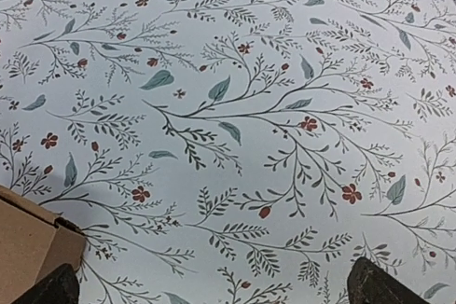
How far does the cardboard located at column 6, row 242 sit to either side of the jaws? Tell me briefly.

Something like 0.141 metres to the left.

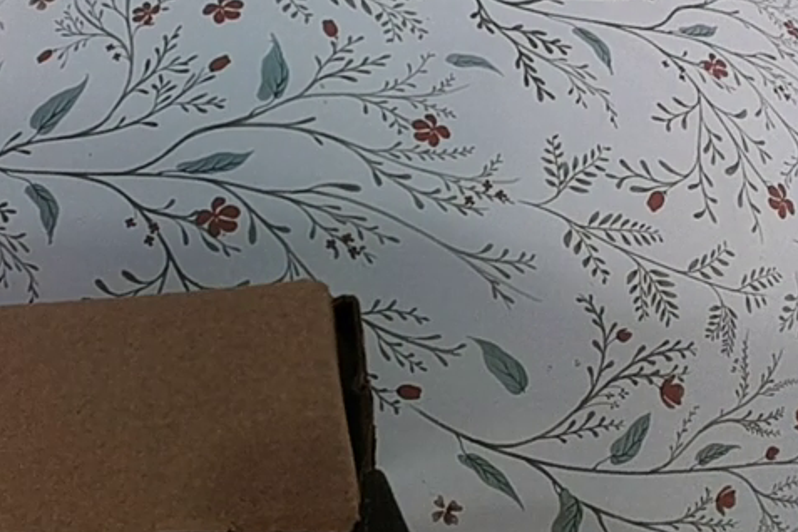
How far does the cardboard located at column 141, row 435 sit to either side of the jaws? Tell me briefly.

Something like 0.034 metres to the left.

